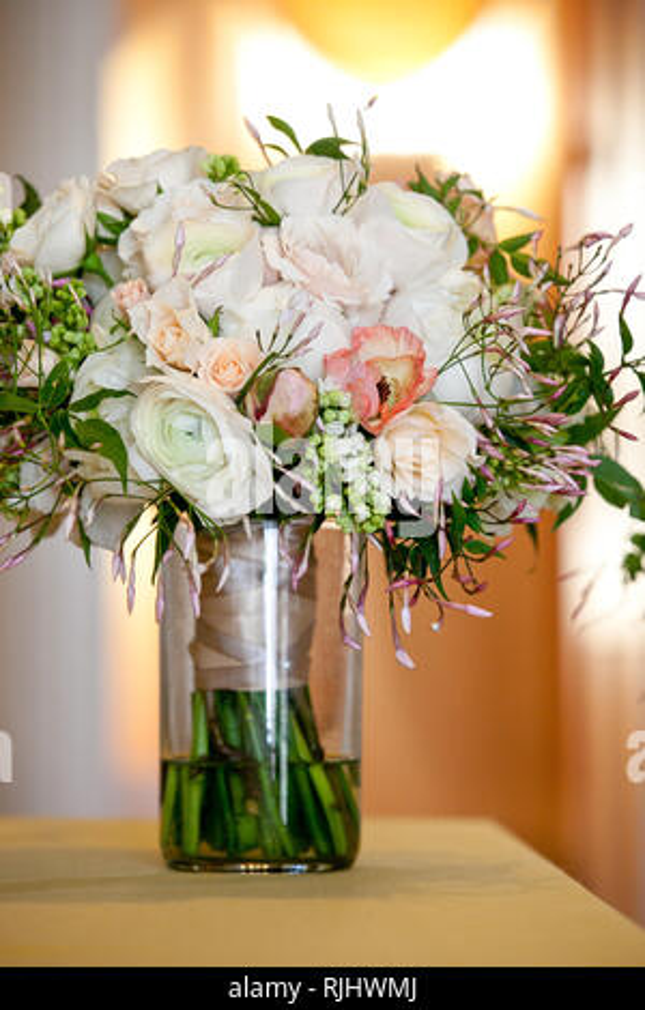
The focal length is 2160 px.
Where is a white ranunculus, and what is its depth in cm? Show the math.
Pixel: (203, 448)
Edges: (147, 383), (256, 506)
Apparent size = √((256 − 147)² + (506 − 383)²) = 164 px
Real size ≈ 7.5 cm
Distance from the camera = focal length × real size / apparent size = 2160 × 7.5 / 164 = 98.8 cm
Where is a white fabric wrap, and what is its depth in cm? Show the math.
Pixel: (254, 617)
Edges: (241, 688), (269, 525)
Apparent size = √((269 − 241)² + (688 − 525)²) = 165 px
Real size ≈ 8.3 cm
Distance from the camera = focal length × real size / apparent size = 2160 × 8.3 / 165 = 108.7 cm
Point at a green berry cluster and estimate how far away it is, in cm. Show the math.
Pixel: (345, 469)
Edges: (325, 392), (360, 531)
Apparent size = √((360 − 325)² + (531 − 392)²) = 143 px
Real size ≈ 6.6 cm
Distance from the camera = focal length × real size / apparent size = 2160 × 6.6 / 143 = 99.7 cm
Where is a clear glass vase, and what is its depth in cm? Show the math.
Pixel: (261, 705)
Edges: (252, 869), (269, 525)
Apparent size = √((269 − 252)² + (869 − 525)²) = 344 px
Real size ≈ 17.3 cm
Distance from the camera = focal length × real size / apparent size = 2160 × 17.3 / 344 = 108.6 cm
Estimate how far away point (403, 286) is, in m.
1.060
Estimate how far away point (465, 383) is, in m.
1.036
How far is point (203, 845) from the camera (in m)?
1.090
